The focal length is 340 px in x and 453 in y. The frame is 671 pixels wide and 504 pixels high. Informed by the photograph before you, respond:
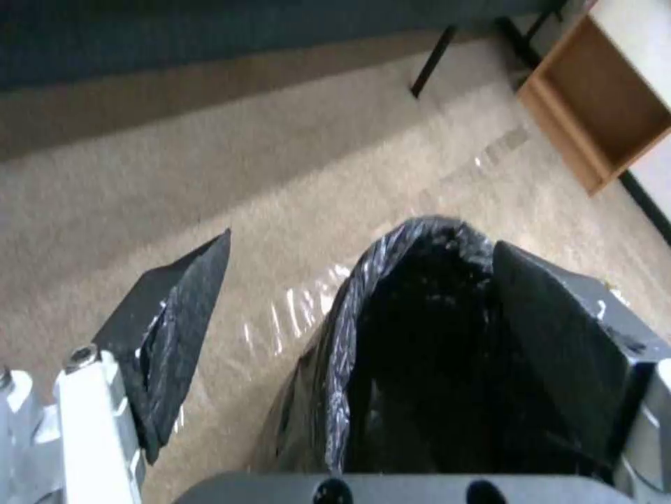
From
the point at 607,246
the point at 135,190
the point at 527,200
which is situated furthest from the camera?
the point at 607,246

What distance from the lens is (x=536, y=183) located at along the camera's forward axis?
106.6cm

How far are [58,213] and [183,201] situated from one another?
145 millimetres

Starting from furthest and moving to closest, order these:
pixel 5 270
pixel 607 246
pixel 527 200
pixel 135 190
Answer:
pixel 607 246
pixel 527 200
pixel 135 190
pixel 5 270

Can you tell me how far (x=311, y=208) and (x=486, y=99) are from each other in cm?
83.0

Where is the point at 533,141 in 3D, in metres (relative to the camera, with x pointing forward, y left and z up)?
(1.186, -0.701, 0.288)

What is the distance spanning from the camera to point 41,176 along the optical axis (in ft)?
1.374

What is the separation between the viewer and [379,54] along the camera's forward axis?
933mm

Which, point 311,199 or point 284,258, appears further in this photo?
point 311,199

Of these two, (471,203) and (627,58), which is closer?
(471,203)

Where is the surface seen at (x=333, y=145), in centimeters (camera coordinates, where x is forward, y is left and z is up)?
(69.4, 0.2, 16.0)

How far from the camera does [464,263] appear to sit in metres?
0.265

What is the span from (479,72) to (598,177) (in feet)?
1.687

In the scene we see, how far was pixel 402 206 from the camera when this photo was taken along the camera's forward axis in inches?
28.21

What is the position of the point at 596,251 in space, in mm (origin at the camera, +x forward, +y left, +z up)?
(1078, -842, -3)

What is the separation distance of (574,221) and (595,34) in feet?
2.130

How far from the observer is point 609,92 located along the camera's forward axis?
1.306 m

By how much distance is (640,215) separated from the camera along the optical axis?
1.397m

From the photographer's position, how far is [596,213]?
47.25 inches

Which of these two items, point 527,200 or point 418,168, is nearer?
point 418,168

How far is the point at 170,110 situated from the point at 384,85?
0.536 m

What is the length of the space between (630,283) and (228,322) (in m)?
1.294

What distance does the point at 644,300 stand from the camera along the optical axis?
110.4cm
